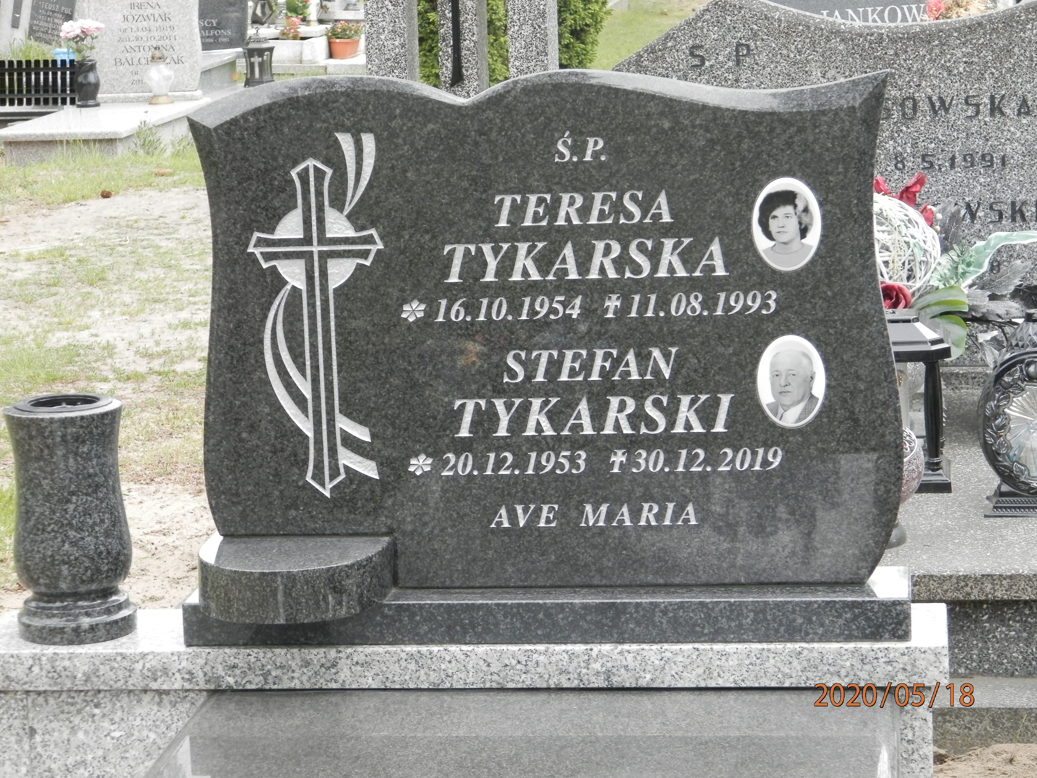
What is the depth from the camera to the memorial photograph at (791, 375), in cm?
409.3
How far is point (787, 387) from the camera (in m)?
4.088
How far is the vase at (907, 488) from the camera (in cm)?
529.8
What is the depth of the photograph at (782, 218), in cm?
405.3
